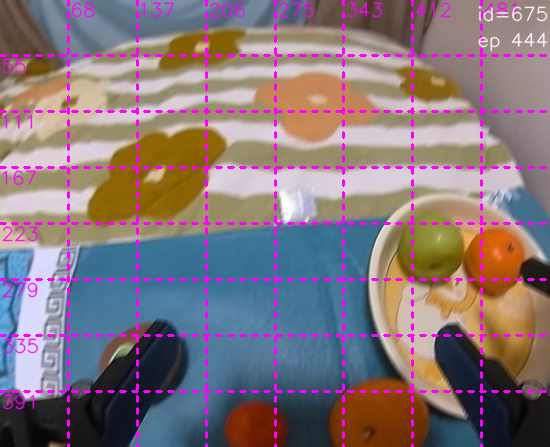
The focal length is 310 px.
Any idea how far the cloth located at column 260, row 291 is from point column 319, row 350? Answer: approx. 6.4 cm
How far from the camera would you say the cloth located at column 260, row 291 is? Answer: approx. 23.4 cm
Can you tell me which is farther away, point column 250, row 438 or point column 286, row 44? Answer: point column 286, row 44
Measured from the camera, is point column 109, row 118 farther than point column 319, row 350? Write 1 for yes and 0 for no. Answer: 1
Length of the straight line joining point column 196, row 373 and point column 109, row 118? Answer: approx. 71.2 cm
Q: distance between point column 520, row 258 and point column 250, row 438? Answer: approx. 24.8 cm
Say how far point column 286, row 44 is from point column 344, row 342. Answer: approx. 91.5 cm
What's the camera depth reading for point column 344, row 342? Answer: approx. 20.8 cm
